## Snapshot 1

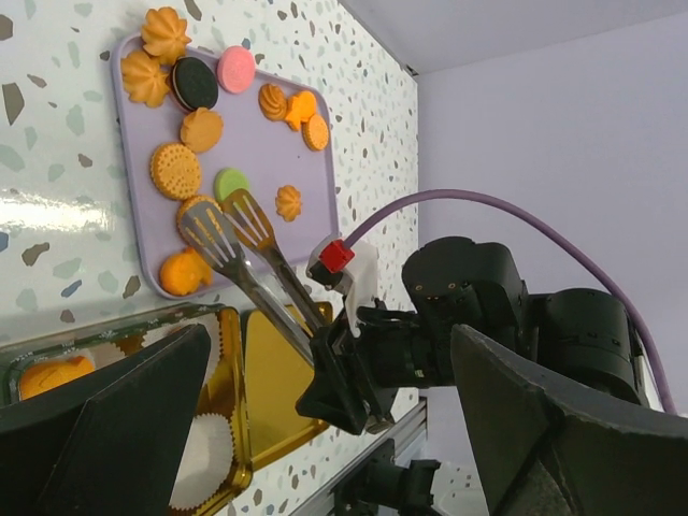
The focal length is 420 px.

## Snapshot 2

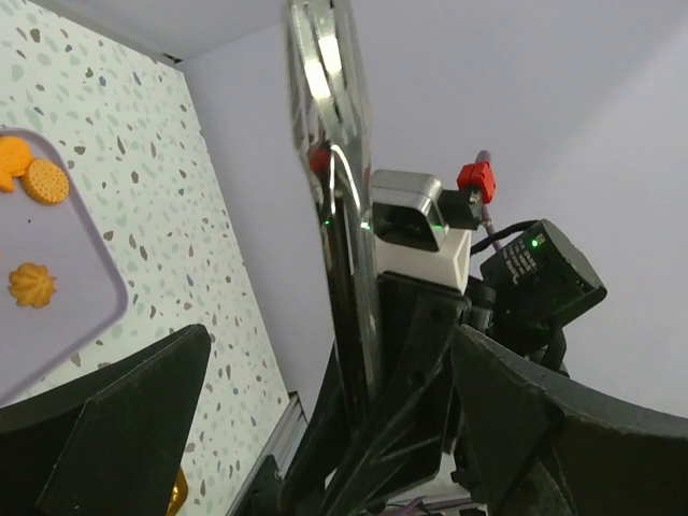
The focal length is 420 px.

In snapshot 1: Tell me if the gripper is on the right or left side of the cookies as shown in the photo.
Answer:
right
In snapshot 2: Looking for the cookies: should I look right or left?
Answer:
left
